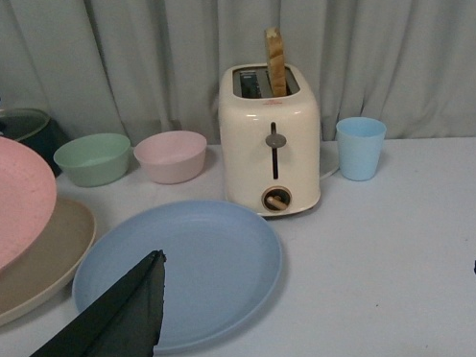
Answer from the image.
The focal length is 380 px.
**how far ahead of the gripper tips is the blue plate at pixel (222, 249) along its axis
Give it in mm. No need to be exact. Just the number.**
289

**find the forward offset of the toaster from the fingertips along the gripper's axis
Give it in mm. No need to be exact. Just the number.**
343

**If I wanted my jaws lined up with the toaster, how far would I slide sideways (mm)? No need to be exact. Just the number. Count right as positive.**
-14

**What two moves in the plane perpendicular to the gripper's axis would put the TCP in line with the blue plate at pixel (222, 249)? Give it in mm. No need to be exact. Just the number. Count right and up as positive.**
[-75, -261]

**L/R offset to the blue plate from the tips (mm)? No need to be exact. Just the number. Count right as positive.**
-75

